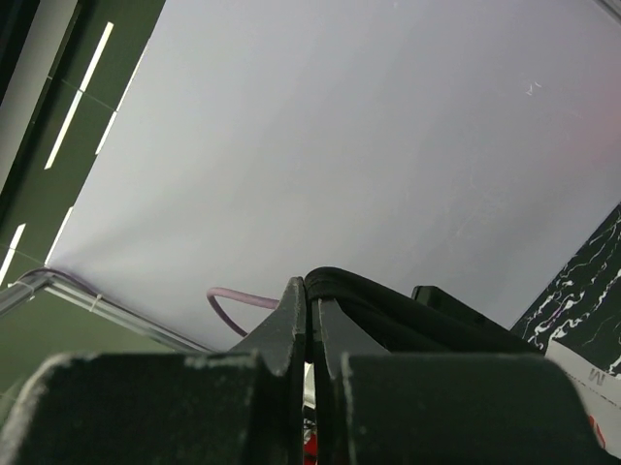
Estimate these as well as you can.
- depth from camera for pixel [39, 62]
Use feet.
- 5.8 feet
- Of pixel [107, 16] and pixel [13, 241], which one is farther from the camera?
- pixel [13, 241]
- Report the depth value at pixel [142, 240]. Use feet.
- 2.6 feet
- Could you estimate how far pixel [238, 447] is from the camera? Use feet.
- 0.1 feet
- whats closer to the camera pixel [2, 326] or pixel [567, 15]
- pixel [567, 15]
